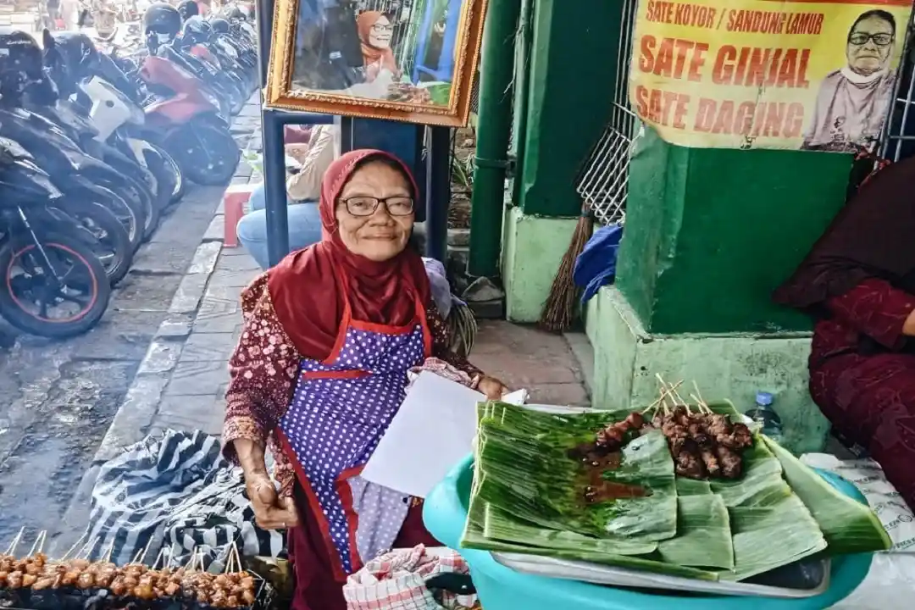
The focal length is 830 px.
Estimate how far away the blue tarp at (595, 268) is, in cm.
385.2
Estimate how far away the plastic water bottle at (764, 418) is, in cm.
281.1
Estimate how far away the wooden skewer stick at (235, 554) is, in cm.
240.2
